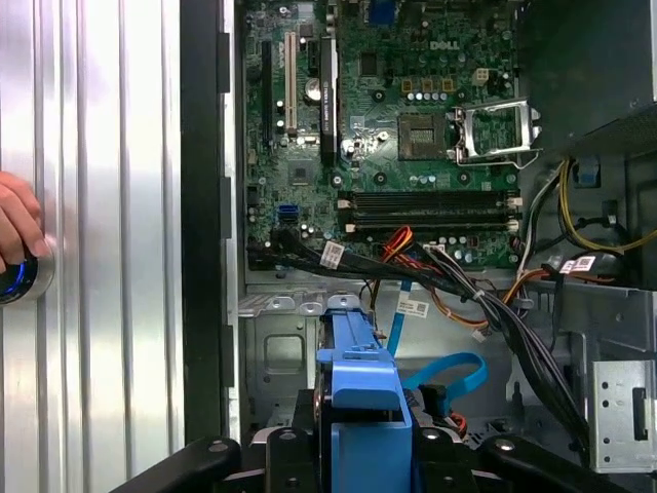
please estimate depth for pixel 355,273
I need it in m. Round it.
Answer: ~0.30 m
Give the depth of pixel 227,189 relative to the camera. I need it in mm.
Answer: ~212 mm
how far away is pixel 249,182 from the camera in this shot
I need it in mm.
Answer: ~364 mm
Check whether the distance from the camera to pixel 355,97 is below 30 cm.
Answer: no
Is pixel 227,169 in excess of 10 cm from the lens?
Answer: yes
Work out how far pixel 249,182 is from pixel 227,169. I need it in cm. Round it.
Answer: ~15 cm
